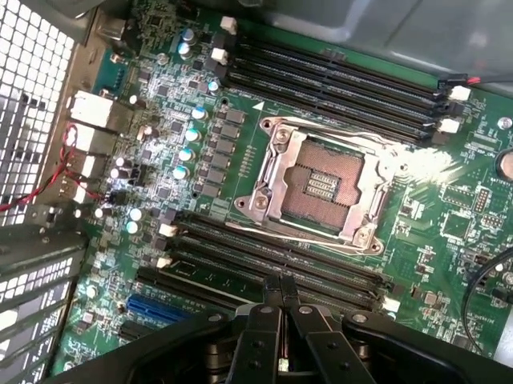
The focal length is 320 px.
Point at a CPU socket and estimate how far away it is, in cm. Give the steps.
Location: (323, 183)
Edges: (259, 173), (385, 198)
Size in pixels = sqrt((385 - 259)^2 + (198 - 173)^2) = 128 px
Physical size ≈ 8.2 cm
Depth = focal length * physical size / size in pixels = 320 * 8.2 / 128 = 20.5 cm
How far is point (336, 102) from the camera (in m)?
0.204
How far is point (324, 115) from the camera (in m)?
0.206
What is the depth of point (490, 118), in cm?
20.1
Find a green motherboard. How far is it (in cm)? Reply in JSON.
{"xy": [446, 214], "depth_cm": 20.4}
